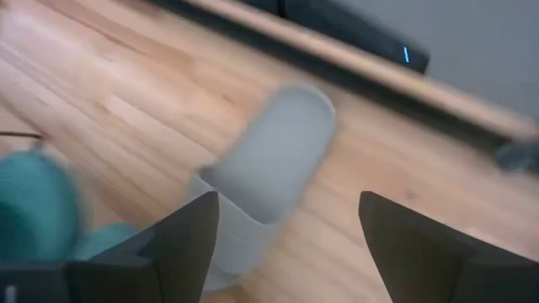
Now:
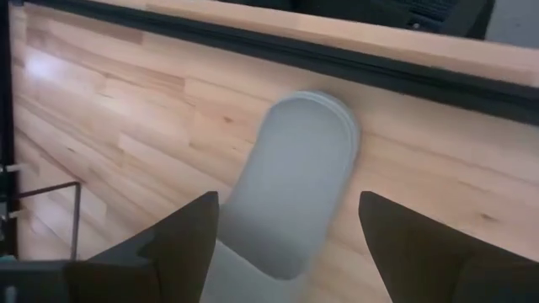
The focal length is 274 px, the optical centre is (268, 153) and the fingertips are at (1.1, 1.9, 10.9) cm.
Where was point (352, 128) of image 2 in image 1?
[334, 121]
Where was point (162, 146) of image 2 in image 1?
[154, 111]
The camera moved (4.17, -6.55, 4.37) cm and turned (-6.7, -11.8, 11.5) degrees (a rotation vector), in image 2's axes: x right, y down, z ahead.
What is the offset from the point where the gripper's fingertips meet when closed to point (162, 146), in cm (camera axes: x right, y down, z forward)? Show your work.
Same point in image 1: (154, 111)
Lens distortion: small
Corrected for the turn = (154, 111) rotated by (6.7, 11.8, -11.5) degrees = (205, 99)
Shift in y = 99 - 146 = -47 px
Pixels from centre = 99 - 153 = -54 px
Depth = (focal length · move down - pixels from centre · move ahead) / shift = (274 · (-6.55) - (-54) · 4.37) / (-47) = (-1794.7 - (-235.98)) / (-47) = -1558.72 / (-47) = 33.2 cm
Right of the camera = (x - centre x) · depth / focal length = (162 - 268) · 33.2 / 274 = -12.8 cm
Down from the camera = (y - centre y) · depth / focal length = (146 - 153) · 33.2 / 274 = -0.8 cm
From the fingertips = (right, down, depth) - fingertips = (-12.8, -0.8, 33.2) - (1.1, 1.9, 10.9) = (-13.9, -2.7, 22.3) cm
Between the fingers? no
